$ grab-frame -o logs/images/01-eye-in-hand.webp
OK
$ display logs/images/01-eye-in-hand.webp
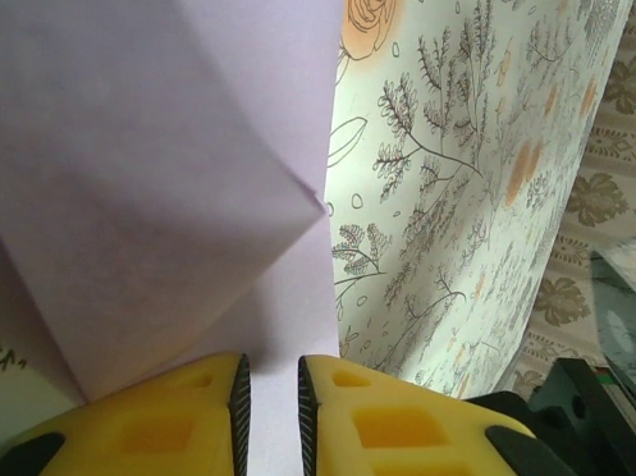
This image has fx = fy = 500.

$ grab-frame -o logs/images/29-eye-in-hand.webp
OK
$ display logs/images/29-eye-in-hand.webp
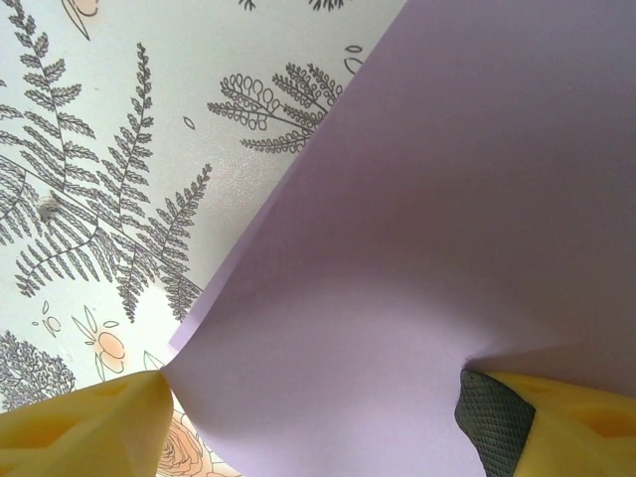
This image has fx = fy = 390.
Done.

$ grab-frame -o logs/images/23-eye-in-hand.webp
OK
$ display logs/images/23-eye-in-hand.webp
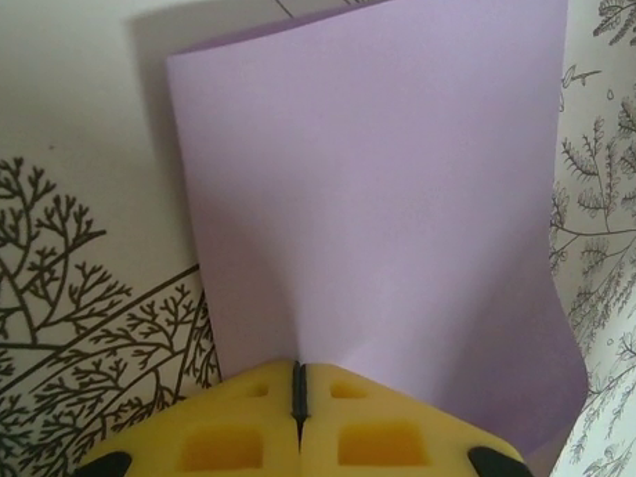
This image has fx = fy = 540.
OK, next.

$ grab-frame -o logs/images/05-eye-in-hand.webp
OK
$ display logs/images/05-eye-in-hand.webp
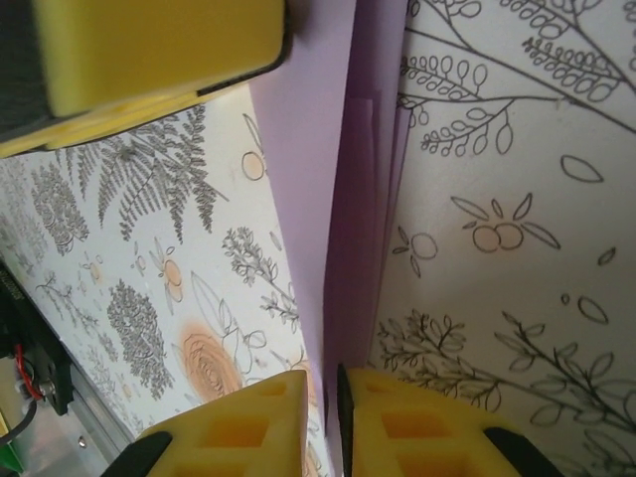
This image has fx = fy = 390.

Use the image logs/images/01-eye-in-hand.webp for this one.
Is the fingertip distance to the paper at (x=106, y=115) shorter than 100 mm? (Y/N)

Y

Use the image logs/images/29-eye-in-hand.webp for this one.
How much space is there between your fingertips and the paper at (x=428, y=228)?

45 mm

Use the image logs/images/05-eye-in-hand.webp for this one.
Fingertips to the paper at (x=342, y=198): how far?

45 mm

